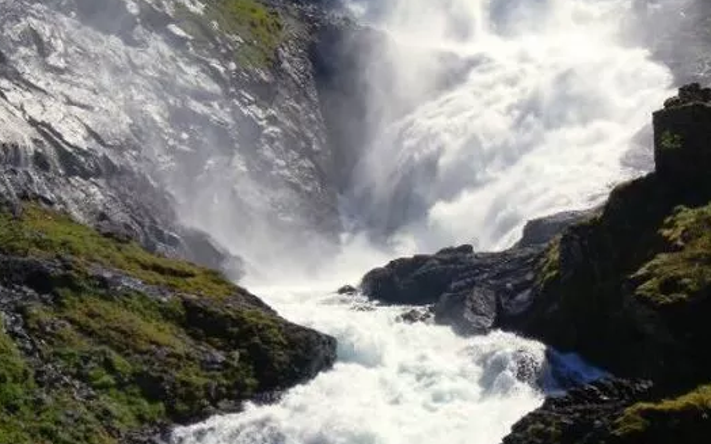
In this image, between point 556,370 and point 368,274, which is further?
point 368,274

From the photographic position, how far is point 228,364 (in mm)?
29669

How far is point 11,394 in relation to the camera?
24857 millimetres

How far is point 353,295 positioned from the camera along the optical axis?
139 ft

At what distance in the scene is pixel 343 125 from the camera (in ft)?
216

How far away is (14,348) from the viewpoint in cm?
2636

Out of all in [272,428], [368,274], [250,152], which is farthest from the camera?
[250,152]

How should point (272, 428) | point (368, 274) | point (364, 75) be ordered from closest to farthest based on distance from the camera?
point (272, 428) → point (368, 274) → point (364, 75)

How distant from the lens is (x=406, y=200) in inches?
2350

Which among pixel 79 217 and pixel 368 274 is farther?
pixel 368 274

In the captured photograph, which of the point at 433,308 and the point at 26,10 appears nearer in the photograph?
the point at 433,308

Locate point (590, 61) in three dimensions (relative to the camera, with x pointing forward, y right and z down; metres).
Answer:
(66.76, 15.53, -10.55)

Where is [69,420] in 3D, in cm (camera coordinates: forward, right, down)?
(2510, -664, 460)

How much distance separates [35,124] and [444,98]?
3277 centimetres

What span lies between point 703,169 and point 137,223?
71.7 ft

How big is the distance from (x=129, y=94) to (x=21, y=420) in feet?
86.1

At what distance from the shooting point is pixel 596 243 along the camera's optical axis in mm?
29466

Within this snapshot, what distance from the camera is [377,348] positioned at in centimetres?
3249

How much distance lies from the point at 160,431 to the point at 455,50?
5265cm

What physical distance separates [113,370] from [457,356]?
9.68 m

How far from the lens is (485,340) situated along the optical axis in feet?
104

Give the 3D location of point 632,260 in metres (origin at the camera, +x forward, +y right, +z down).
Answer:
(27.27, 7.42, 1.02)

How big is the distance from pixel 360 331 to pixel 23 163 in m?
13.1
